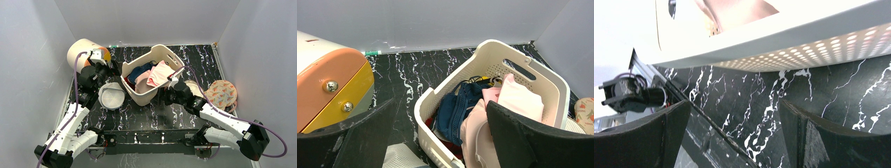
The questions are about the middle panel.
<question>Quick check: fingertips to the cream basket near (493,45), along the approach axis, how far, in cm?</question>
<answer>31.5 cm</answer>
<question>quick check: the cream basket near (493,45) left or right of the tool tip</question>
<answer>Right</answer>
